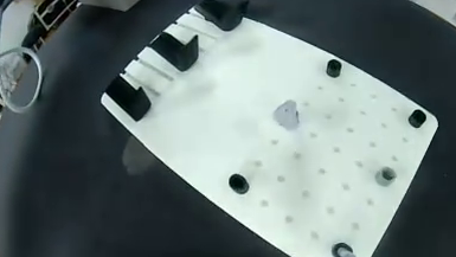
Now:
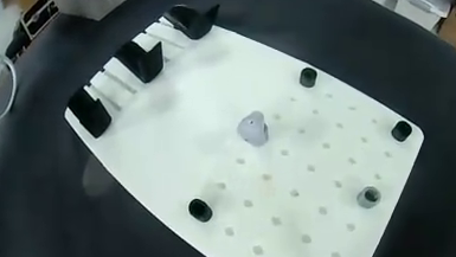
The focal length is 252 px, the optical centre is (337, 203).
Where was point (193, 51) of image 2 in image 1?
[226, 42]
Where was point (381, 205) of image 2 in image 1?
[397, 184]
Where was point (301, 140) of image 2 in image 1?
[328, 125]
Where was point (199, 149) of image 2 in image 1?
[237, 131]
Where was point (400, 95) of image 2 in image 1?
[419, 85]
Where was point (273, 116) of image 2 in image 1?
[302, 103]
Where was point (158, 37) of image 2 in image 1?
[190, 28]
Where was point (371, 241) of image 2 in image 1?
[386, 214]
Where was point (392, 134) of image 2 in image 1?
[409, 121]
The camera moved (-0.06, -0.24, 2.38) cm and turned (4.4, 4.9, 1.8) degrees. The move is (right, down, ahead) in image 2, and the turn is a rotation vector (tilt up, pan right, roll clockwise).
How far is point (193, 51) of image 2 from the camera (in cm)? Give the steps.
Match in image 1: (226, 42)
Lens distortion: too large to triangulate
Estimated depth ≈ 16.0 cm
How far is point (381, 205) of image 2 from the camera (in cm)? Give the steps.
Match in image 1: (397, 184)
Lens distortion: small
With the camera's turn undone = (397, 184) rotated by (-4.4, -4.9, -1.8) degrees = (374, 202)
Disparity in x = 374 - 381 = -7 px, too small to triangulate
Estimated depth ≈ 16.2 cm
